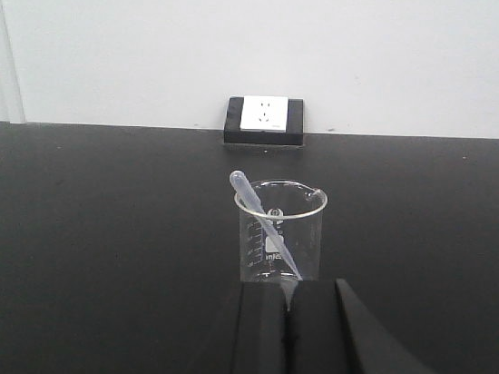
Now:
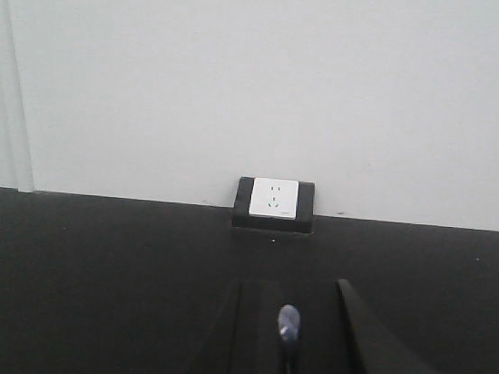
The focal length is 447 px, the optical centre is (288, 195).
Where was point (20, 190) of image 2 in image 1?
[11, 122]
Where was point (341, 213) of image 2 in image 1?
[331, 130]
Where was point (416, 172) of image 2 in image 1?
[403, 82]
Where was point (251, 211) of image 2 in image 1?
[243, 126]
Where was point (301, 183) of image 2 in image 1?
[290, 100]
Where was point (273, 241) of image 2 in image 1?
[265, 151]
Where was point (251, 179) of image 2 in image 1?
[241, 98]
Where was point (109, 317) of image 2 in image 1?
[109, 205]
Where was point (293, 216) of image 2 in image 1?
[284, 129]
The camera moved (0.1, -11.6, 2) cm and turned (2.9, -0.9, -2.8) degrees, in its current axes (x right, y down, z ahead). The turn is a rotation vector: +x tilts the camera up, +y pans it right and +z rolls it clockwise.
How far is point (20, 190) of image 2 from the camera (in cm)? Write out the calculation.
Same point in image 1: (11, 122)
Lens distortion: small
Without the rotation = (11, 122) rotated by (-2.9, 0.9, 2.8) degrees = (26, 133)
Parallax in y = 133 - 190 = -57 px
Pixels from centre = 133 - 195 = -62 px
Depth = (focal length * move down - pixels from centre * move ahead) / parallax = (447 * (-11.6) - (-62) * 2) / (-57) = (-5185.2 - (-124)) / (-57) = -5061.2 / (-57) = 88.8 cm
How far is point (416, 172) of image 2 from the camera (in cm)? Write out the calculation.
Same point in image 1: (403, 82)
Lens distortion: small
Without the rotation = (403, 82) rotated by (-2.9, 0.9, 2.8) degrees = (414, 111)
Parallax in y = 111 - 172 = -61 px
Pixels from centre = 111 - 195 = -84 px
Depth = (focal length * move down - pixels from centre * move ahead) / parallax = (447 * (-11.6) - (-84) * 2) / (-61) = (-5185.2 - (-168)) / (-61) = -5017.2 / (-61) = 82.2 cm
